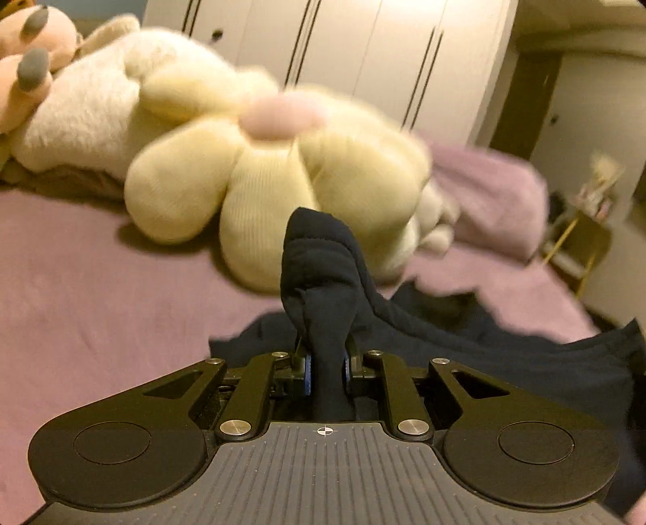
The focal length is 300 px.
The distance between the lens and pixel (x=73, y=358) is two hundred twelve millimetres.
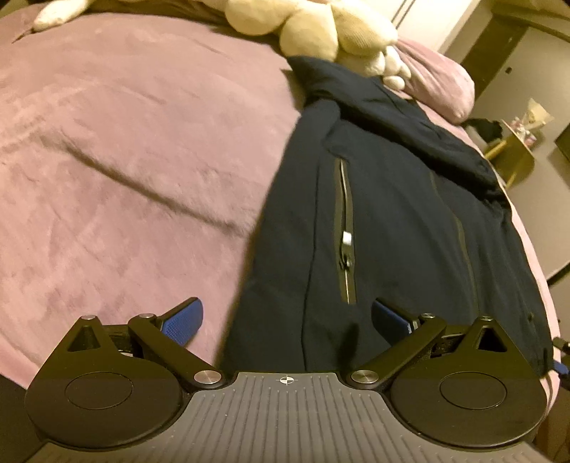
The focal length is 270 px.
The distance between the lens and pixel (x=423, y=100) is eight hundred two millimetres.
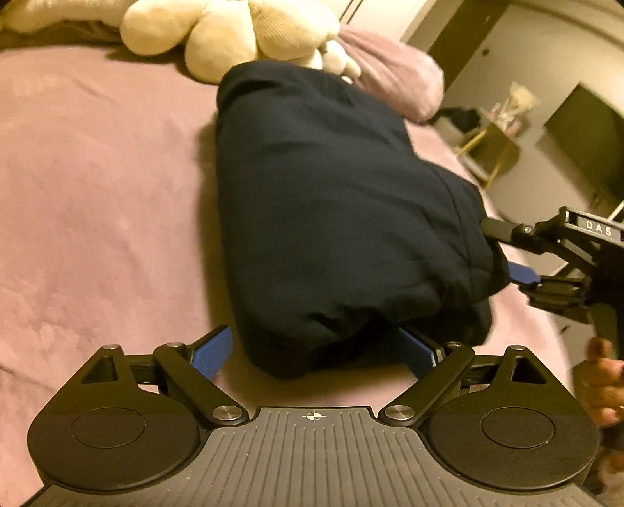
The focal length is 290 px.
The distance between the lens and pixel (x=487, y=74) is two thousand thirty-one millimetres.
